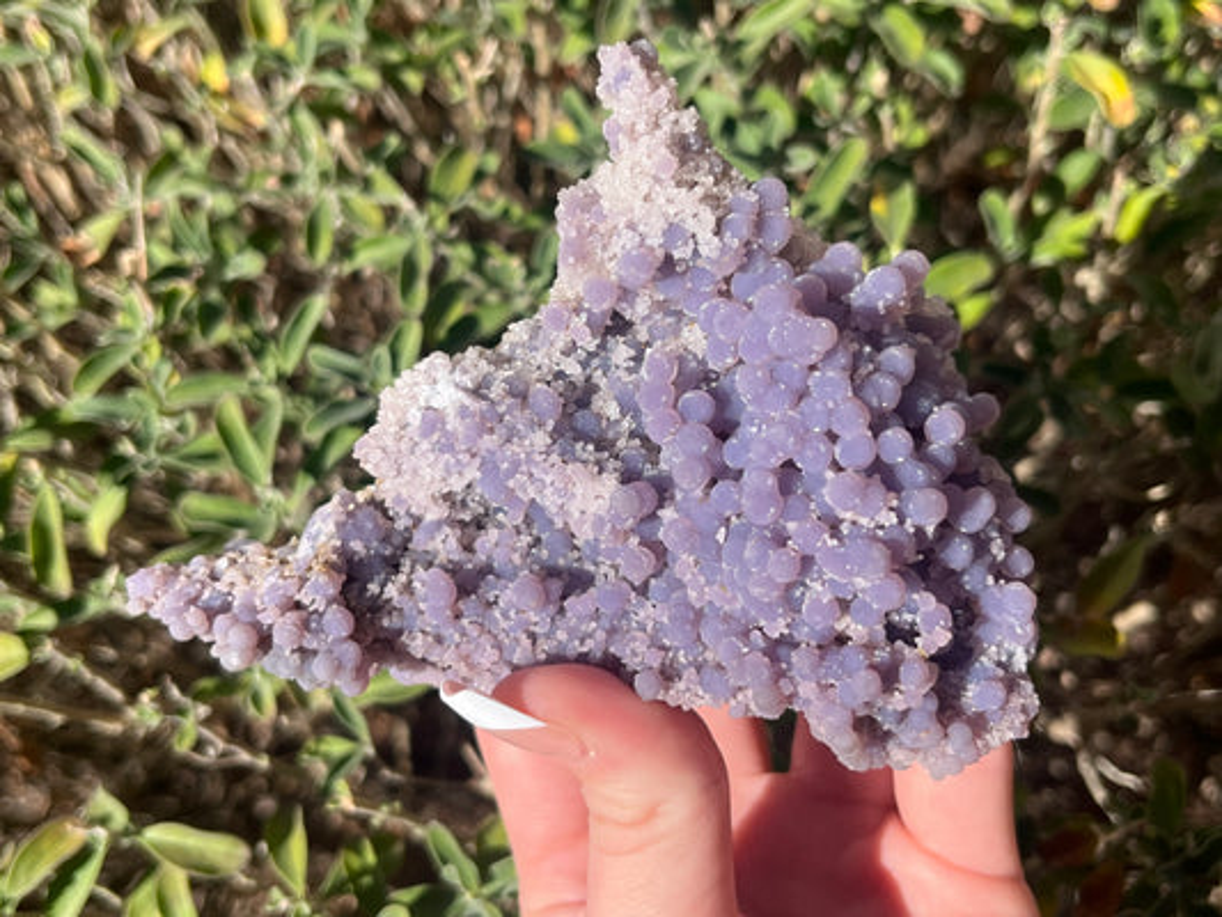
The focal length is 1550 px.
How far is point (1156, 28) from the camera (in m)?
0.250
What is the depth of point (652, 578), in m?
0.198
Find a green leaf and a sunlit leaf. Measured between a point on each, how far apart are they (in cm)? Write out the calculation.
Green leaf: pixel (196, 849), depth ≈ 25.2 cm
Sunlit leaf: pixel (49, 544), depth ≈ 25.6 cm
Difference across the image ≈ 5.5 cm
Depth difference = 25.6 - 25.2 = 0.4 cm
Straight-line distance = √(difference across the image² + depth difference²) = √(5.5² + 0.4²) = 5.5 cm
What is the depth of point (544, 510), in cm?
19.9
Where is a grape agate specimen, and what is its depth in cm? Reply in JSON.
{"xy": [672, 484], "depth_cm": 19.7}
